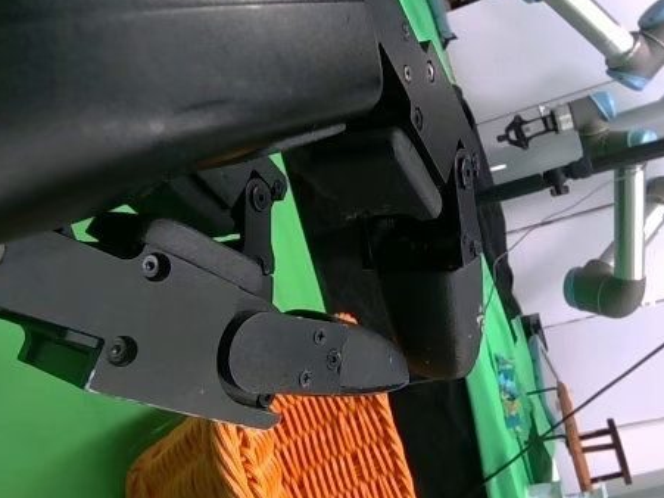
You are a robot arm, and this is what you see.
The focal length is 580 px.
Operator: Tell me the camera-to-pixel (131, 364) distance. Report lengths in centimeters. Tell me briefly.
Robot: It's roughly 8.8 centimetres from the lens.
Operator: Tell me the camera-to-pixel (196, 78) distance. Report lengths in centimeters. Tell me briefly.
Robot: It's roughly 6.4 centimetres from the lens.
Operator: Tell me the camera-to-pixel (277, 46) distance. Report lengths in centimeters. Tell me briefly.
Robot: It's roughly 7.2 centimetres from the lens.
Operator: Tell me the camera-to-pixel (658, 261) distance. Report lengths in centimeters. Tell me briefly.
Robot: It's roughly 168.6 centimetres from the lens.
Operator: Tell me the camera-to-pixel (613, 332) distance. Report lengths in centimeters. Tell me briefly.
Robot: It's roughly 176.7 centimetres from the lens.
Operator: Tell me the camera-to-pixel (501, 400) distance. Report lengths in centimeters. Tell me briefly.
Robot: It's roughly 86.1 centimetres from the lens.
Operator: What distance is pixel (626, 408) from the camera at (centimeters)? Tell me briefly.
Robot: It's about 173.8 centimetres away.
